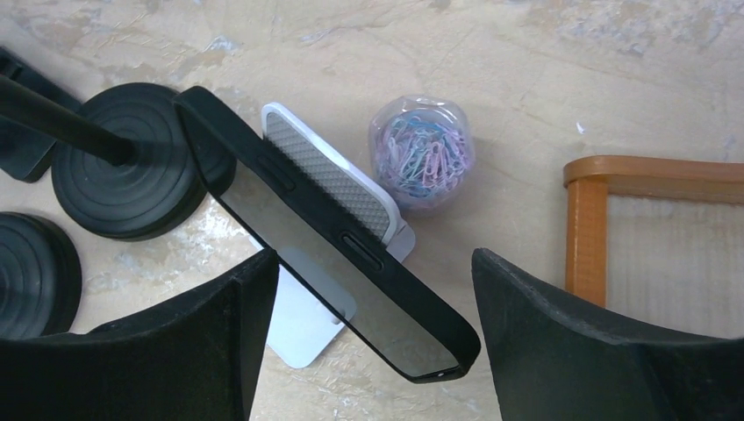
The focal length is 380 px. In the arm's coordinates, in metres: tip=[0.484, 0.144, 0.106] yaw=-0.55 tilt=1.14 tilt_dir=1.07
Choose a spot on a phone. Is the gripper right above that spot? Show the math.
Phone: pixel (333, 254)
Where the gripper would land: (375, 255)
Offset right in the picture: about -0.013 m
Offset up in the picture: about -0.002 m
Picture right, in the arm's axes = (cos(yaw), sin(yaw)) = (cos(-0.55), sin(-0.55)) = (0.853, -0.523)
Picture up, in the arm's axes = (-sin(yaw), cos(yaw)) = (0.523, 0.853)
Move = offset right * picture right + offset up * picture up = -0.013 * (0.853, -0.523) + (-0.002) * (0.523, 0.853) = (-0.012, 0.005) m
New position = tip + move = (0.484, 0.144) + (-0.012, 0.005) = (0.472, 0.149) m
Length of the move = sqrt((-0.012)^2 + 0.005^2) = 0.013 m
Lined up (within 0.02 m)? 0.013 < 0.02, so yes
